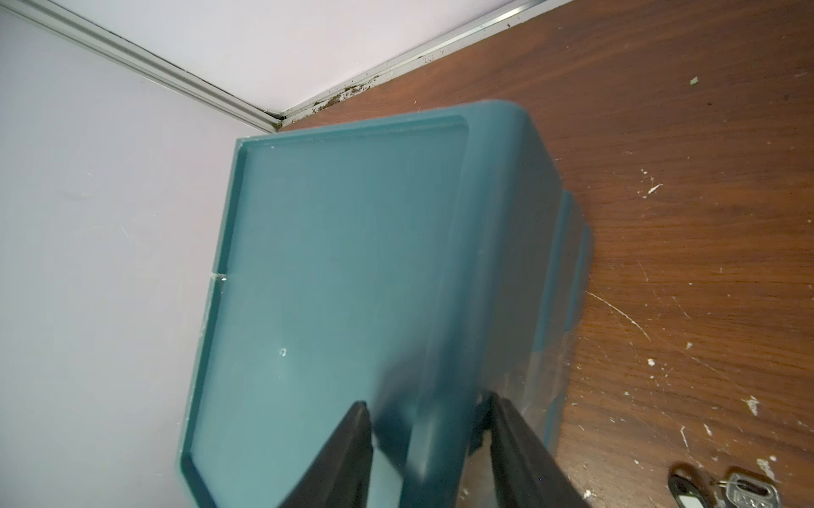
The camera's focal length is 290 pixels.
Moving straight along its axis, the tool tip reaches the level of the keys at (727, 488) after 46 millimeters.
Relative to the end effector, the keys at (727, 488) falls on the right.
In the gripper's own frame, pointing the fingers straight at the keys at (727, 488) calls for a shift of 209 millimeters to the right and 132 millimeters down.
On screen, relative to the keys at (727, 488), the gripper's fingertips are higher.
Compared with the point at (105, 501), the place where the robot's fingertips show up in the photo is higher.
